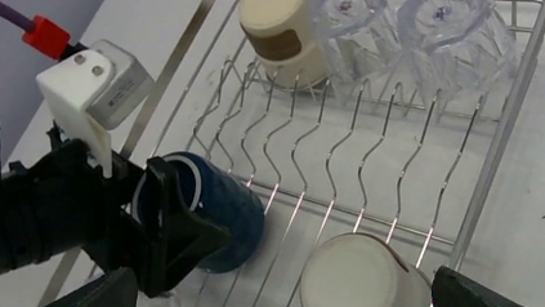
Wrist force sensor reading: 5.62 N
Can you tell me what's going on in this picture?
A black robotic gripper is at a dark blue mug on a metal wire rack that also holds beige cups and clear glasses.
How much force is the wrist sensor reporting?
The wrist sensor is reporting 5.62 N.
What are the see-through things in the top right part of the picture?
Clear drinking glasses
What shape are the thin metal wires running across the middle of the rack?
They are wavy, with bends along part of their length.
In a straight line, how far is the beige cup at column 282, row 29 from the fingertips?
331 mm
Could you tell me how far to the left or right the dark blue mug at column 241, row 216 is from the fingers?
left by 36 mm
